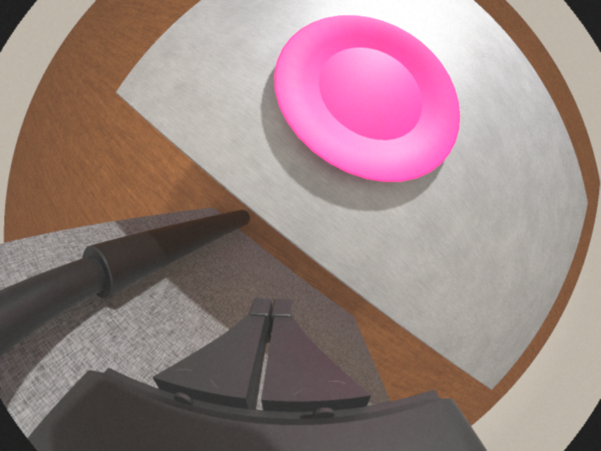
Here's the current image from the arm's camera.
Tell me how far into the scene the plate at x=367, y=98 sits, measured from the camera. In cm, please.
21.4
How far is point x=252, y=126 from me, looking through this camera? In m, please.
0.222
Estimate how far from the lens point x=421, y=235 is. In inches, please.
9.4
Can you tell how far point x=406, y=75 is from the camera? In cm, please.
20.8
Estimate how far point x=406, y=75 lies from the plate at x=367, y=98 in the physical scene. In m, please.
0.073
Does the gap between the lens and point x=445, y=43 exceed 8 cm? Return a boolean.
true
